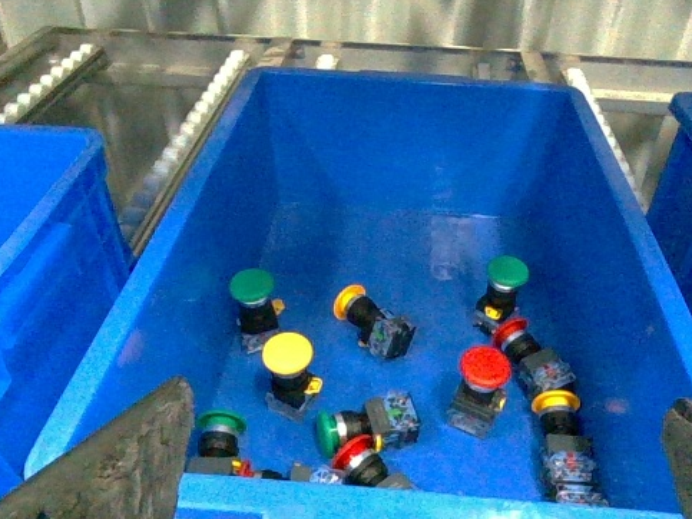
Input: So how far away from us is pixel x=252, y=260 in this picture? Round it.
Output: 61 cm
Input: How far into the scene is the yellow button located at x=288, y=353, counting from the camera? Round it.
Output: 45 cm
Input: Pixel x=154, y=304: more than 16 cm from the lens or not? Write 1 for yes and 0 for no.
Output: 1
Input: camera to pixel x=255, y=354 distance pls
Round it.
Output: 54 cm
